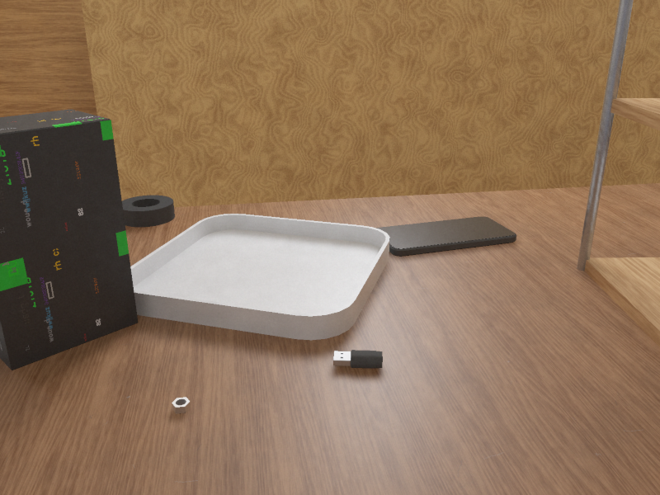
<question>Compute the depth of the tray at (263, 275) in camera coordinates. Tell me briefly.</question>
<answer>Depth: 55.8 cm.</answer>
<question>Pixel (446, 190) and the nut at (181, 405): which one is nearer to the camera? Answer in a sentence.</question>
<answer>The nut at (181, 405) is in front.</answer>
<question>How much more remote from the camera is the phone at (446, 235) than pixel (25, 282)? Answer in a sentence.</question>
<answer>The phone at (446, 235) is farther by 23.0 cm.</answer>
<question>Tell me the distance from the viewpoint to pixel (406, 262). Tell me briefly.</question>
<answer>Close to 59.4 cm.</answer>
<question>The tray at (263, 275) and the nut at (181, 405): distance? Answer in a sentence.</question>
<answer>It's about 19.9 cm.</answer>
